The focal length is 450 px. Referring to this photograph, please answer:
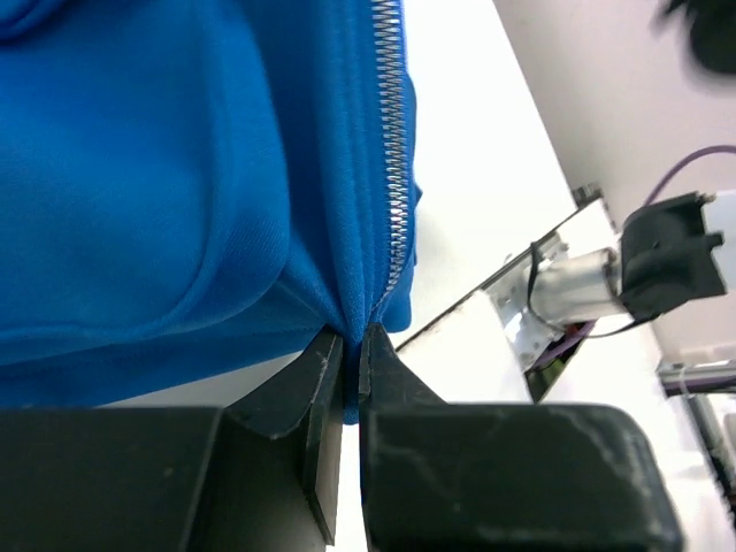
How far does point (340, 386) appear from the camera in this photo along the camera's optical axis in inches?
4.74

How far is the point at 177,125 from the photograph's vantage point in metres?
0.156

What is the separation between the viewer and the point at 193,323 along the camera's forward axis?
0.143m

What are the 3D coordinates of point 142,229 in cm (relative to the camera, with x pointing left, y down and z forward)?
(7.0, -1.6, 13.6)

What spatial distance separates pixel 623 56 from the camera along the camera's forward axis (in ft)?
2.069

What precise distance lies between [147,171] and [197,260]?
3.6 centimetres

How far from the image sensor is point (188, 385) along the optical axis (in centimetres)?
20.4

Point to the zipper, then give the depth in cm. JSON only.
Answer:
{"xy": [393, 173], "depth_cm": 13.4}

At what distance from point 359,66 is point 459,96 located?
1.222ft

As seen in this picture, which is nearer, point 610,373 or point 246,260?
point 246,260

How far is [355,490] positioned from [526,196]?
1.276ft

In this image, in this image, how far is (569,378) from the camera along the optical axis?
1.554ft

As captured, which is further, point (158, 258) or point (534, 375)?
point (534, 375)

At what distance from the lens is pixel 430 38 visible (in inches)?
17.63

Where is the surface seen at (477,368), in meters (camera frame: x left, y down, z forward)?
(-0.087, 0.070, 0.365)

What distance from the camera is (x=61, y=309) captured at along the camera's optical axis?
5.39 inches

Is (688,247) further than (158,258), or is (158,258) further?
(688,247)

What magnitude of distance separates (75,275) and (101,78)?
0.254ft
